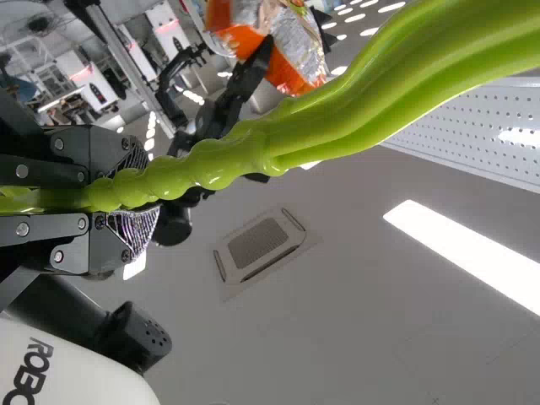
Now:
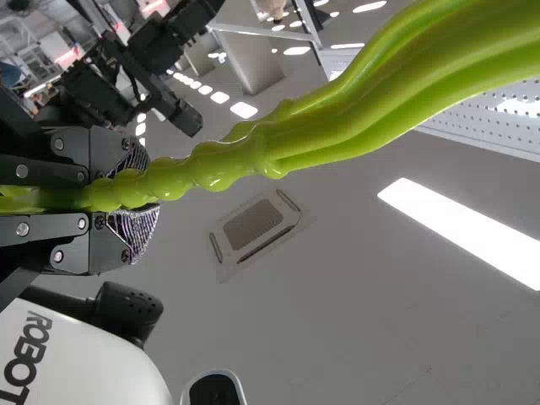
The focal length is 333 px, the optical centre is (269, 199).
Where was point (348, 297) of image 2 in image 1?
[353, 320]
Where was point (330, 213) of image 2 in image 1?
[335, 234]
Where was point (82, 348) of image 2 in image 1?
[82, 376]
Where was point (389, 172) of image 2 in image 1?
[395, 194]
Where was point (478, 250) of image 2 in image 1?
[486, 275]
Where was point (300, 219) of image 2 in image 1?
[305, 239]
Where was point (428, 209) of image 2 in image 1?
[434, 232]
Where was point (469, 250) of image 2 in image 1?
[477, 275]
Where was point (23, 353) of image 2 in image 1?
[22, 383]
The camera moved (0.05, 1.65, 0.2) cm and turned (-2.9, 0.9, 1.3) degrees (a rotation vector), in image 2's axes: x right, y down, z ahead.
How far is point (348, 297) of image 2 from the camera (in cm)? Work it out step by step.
Match in image 1: (353, 320)
Lens distortion: small
With the camera's turn undone = (353, 320) rotated by (2.9, -0.9, -1.3) degrees = (349, 299)
Parallax in y = 299 − 297 = 2 px, too small to triangulate
Depth ≈ 207.3 cm
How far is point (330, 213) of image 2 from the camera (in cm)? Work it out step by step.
Match in image 1: (335, 234)
Lens distortion: small
With the camera's turn undone = (335, 234) rotated by (2.9, -0.9, -1.3) degrees = (330, 216)
Parallax in y = 216 − 213 = 3 px, too small to triangulate
Depth ≈ 276.1 cm
